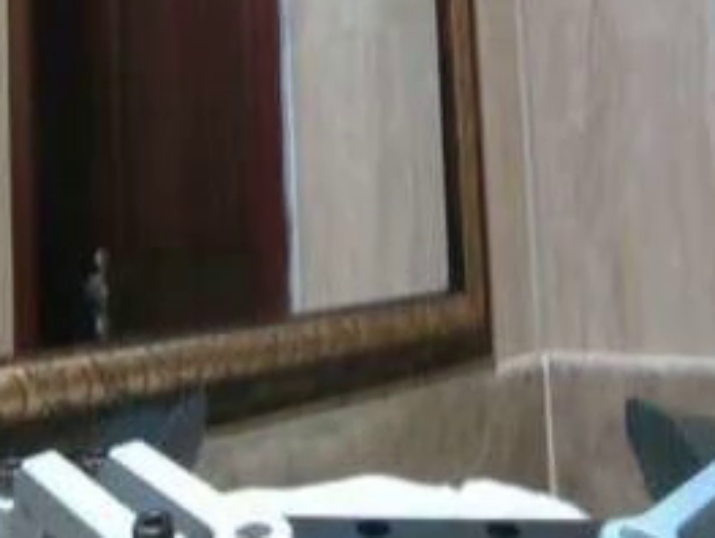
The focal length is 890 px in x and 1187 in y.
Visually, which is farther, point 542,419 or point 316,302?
point 316,302

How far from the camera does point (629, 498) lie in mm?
783

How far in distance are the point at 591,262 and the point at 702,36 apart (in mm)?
181

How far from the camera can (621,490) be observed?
0.79 m

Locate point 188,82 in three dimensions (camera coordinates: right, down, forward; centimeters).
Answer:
(-27.0, -22.4, 140.3)

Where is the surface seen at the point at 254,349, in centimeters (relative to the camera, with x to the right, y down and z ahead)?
(-6.9, 3.8, 59.4)

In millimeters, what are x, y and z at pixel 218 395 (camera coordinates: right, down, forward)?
(-90, 59, 583)

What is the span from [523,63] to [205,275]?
0.68 metres

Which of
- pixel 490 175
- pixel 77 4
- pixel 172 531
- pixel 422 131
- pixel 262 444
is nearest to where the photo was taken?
pixel 172 531

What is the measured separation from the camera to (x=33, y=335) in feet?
5.12

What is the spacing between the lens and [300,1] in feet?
3.55

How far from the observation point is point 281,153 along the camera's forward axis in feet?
3.62

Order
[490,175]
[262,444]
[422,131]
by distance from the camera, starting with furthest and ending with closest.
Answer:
[422,131]
[490,175]
[262,444]

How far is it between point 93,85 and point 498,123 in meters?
0.99

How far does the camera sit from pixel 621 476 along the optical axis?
2.585 feet

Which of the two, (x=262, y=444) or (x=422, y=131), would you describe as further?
(x=422, y=131)

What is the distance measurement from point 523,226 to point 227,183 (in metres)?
0.60

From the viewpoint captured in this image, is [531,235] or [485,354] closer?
[485,354]

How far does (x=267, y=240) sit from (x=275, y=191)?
0.156ft

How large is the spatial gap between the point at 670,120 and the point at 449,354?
0.801ft

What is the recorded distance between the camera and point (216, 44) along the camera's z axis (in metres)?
1.35

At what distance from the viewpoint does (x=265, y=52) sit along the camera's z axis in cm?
111.9

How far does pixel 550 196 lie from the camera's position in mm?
845
